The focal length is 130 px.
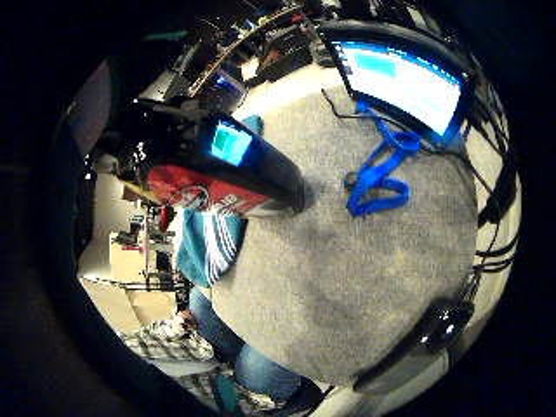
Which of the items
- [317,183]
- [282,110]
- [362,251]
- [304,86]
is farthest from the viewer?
[304,86]

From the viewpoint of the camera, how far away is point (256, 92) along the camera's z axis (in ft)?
4.507

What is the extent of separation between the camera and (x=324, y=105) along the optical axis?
15.3 cm

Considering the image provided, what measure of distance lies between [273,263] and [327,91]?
0.862ft

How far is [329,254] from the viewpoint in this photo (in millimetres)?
126

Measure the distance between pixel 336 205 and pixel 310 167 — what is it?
0.057 metres

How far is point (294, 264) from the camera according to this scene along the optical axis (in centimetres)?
14.9

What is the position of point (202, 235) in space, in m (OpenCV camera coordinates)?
(-0.159, 0.069, 0.232)

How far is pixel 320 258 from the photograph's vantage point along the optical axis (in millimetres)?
131

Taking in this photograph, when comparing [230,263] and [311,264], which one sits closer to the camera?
[311,264]

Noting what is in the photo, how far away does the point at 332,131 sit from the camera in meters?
0.141

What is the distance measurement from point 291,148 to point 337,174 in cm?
7.9

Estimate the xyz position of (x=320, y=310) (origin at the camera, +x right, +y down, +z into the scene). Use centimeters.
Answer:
(4.4, 12.5, 11.8)

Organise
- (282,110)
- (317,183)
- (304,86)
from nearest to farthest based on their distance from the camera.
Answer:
(317,183) < (282,110) < (304,86)

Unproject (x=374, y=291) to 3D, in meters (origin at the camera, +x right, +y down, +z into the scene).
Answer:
(0.087, 0.085, 0.090)

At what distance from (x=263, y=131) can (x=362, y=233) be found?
22.1 centimetres

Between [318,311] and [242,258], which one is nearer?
[318,311]

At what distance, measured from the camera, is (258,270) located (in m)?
0.183

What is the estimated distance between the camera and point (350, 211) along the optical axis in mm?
110

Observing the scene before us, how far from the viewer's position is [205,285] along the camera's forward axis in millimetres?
211

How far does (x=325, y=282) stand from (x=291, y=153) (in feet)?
0.543

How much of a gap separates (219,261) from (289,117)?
0.880ft

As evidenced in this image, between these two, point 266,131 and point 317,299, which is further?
point 266,131
